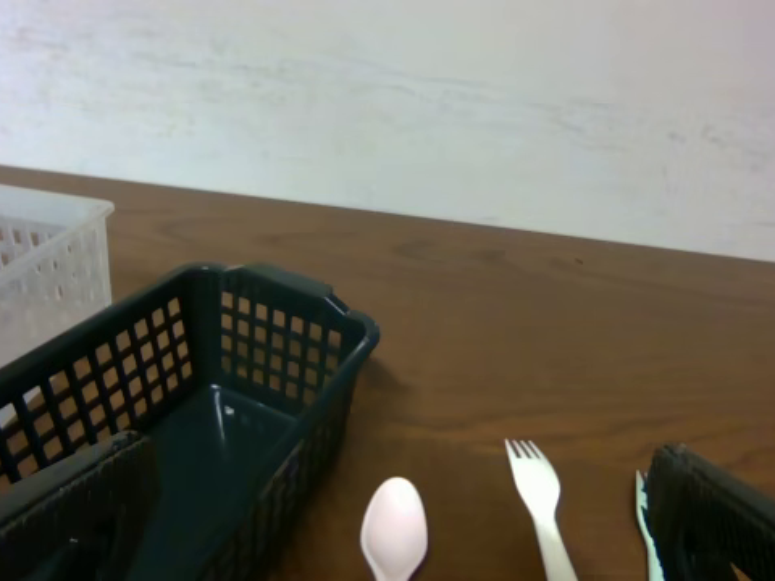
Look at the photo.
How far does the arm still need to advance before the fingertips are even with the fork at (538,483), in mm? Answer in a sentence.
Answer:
In the gripper's forward direction, the gap from the tips to the fork at (538,483) measures 156 millimeters.
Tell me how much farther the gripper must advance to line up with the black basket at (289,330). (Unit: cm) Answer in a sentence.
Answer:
The forward offset of the black basket at (289,330) from the gripper's fingertips along the approach axis is 19.3 centimeters.
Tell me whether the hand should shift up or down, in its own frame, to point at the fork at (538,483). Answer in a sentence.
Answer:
In gripper coordinates, the vertical direction toward the fork at (538,483) is down.
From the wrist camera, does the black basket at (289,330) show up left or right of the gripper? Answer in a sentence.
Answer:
Measured against the claw, the black basket at (289,330) lies left.
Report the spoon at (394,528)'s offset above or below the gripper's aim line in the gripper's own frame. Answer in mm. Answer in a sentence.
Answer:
The gripper's vertical error to the spoon at (394,528), expressed in its own frame, is 148 millimeters down.
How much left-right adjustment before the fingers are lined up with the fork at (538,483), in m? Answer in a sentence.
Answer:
With respect to the gripper tips, the lateral displacement of the fork at (538,483) is 0.080 meters right.
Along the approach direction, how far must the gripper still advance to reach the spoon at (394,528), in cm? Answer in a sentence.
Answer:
The forward offset of the spoon at (394,528) from the gripper's fingertips along the approach axis is 11.7 centimeters.
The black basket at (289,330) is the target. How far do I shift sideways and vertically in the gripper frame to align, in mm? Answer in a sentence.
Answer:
Aligning the claw with the black basket at (289,330) in the tool frame takes 63 millimeters left and 76 millimeters down.
